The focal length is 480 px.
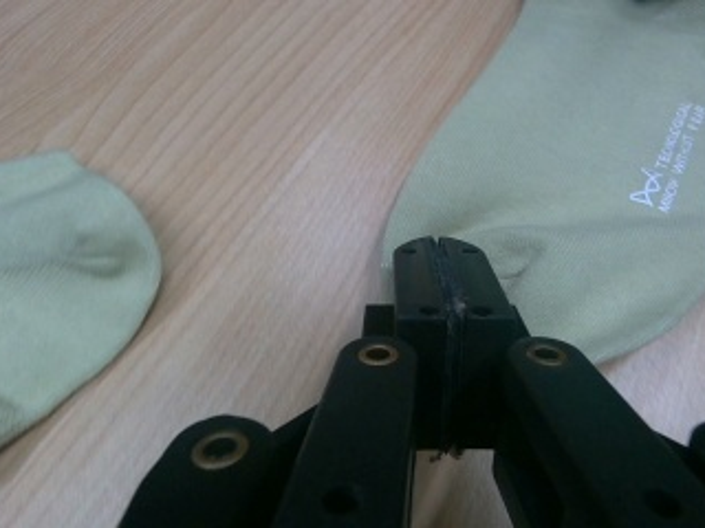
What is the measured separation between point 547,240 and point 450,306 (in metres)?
0.036

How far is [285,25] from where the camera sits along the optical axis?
174 millimetres

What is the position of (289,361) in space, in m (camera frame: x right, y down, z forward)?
(-0.014, 0.022, 0.110)

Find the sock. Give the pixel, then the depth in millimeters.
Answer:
(584,166), 125 millimeters

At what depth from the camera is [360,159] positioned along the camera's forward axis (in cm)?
13.8

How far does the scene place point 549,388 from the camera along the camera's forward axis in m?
0.061

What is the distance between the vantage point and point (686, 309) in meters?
0.105

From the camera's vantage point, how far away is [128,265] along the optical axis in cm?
11.9

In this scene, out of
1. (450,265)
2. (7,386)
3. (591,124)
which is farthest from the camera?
(591,124)

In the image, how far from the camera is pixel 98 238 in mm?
117

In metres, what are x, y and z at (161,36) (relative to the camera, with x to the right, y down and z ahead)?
(-0.068, -0.082, 0.178)

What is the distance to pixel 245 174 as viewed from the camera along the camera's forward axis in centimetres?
14.0

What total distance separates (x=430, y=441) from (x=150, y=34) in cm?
17.4

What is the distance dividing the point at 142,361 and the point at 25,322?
29 millimetres

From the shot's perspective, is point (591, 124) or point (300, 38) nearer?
point (591, 124)

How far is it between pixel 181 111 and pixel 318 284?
8.0cm

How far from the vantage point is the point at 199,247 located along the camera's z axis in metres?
0.129

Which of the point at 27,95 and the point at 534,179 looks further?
the point at 27,95
